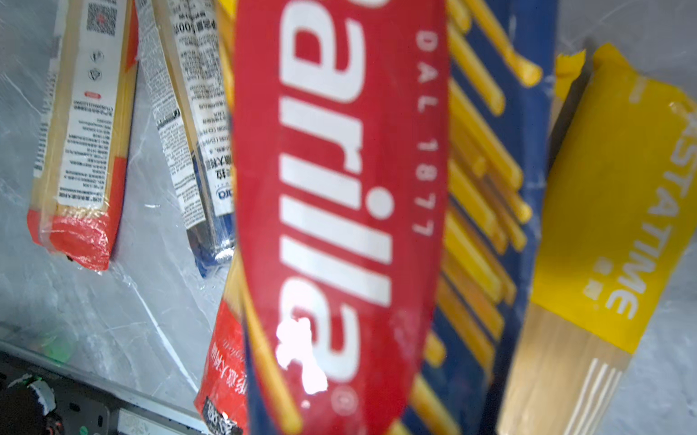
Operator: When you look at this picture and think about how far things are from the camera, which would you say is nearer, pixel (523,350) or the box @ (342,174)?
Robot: The box @ (342,174)
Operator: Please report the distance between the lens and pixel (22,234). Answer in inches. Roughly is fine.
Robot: 15 inches
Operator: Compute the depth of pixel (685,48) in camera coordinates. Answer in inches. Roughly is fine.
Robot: 7 inches
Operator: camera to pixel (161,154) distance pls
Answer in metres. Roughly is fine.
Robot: 0.30 metres
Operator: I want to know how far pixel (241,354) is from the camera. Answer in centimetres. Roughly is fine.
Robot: 22 centimetres
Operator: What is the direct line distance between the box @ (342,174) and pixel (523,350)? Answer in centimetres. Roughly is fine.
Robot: 18 centimetres
